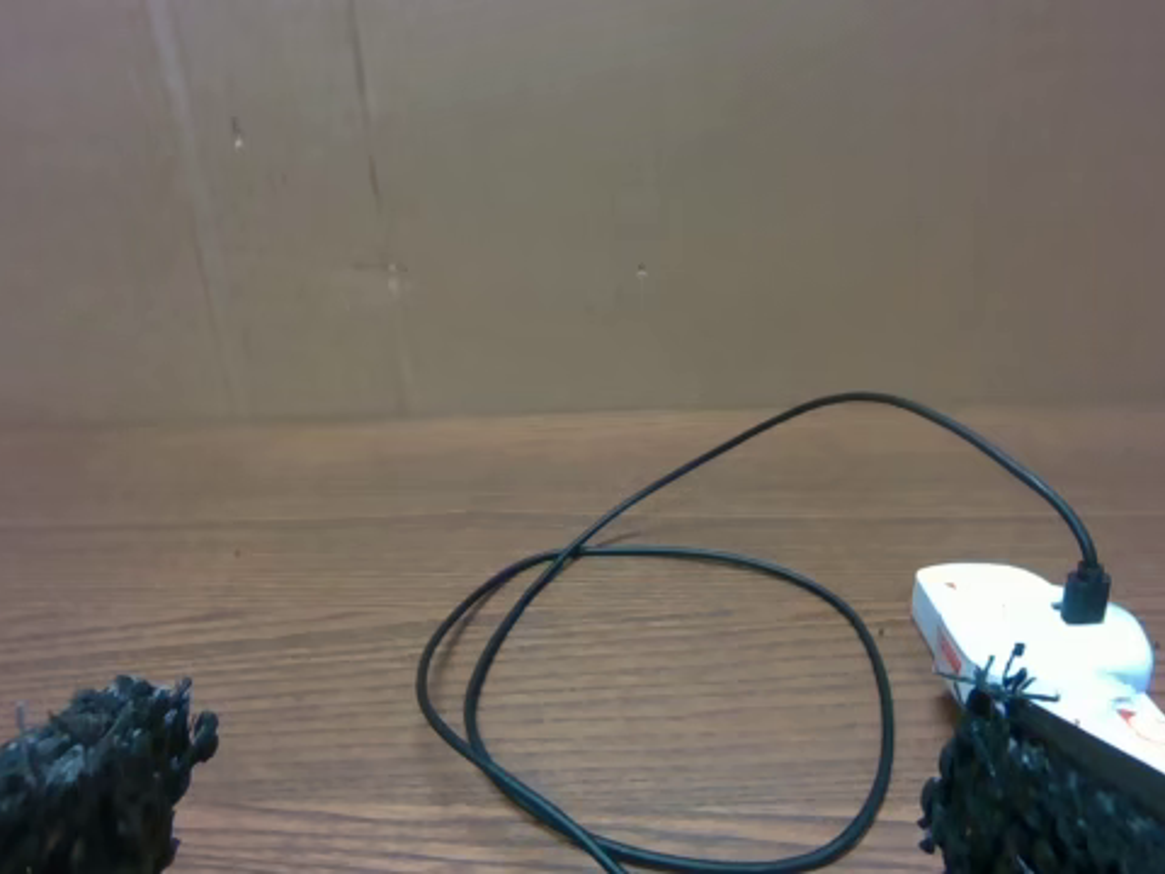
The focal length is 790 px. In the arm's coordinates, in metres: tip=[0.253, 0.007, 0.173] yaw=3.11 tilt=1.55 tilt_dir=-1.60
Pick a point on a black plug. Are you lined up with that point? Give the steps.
Black plug: at (1086, 593)
Going straight down, the gripper lands: below the image
Gap right in the image ≈ 0.181 m
Gap up in the image ≈ 0.165 m
Image right, in the arm's axes = (cos(yaw), sin(yaw)) = (cos(3.11), sin(3.11)) = (-1.000, 0.032)
Image up, in the arm's axes = (-sin(yaw), cos(yaw)) = (-0.032, -1.000)
Move = gap right × image right + gap up × image up = 0.181 × (-1.000, 0.032) + 0.165 × (-0.032, -1.000) = (-0.186, -0.159) m
New position = tip + move = (0.253, 0.007) + (-0.186, -0.159) = (0.067, -0.152) m
Distance to move = √((-0.186)² + (-0.159)²) = 0.245 m
Lined up (within 0.02 m)? 0.245 ≥ 0.02, so no
